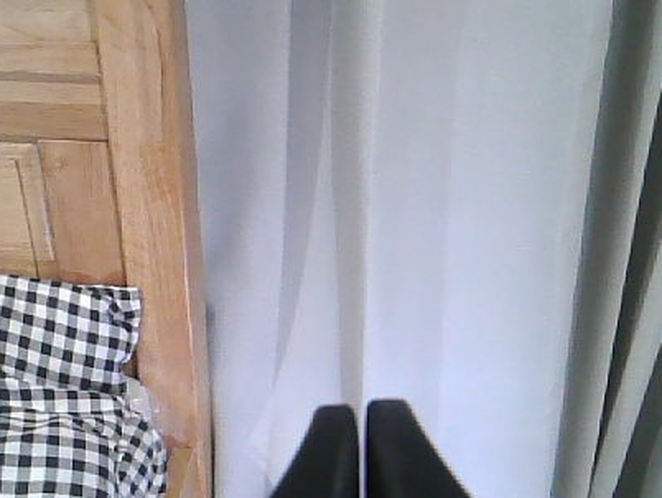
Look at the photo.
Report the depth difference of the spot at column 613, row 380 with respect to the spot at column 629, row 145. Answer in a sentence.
From the camera, the spot at column 613, row 380 is more distant than the spot at column 629, row 145 by 162 millimetres.
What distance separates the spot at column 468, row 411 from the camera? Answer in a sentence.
The range from the camera to the spot at column 468, row 411 is 932 millimetres.
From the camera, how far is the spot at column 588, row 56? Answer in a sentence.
The spot at column 588, row 56 lies at roughly 772 millimetres from the camera.
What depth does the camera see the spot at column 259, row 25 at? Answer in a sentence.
The range from the camera to the spot at column 259, row 25 is 817 millimetres.
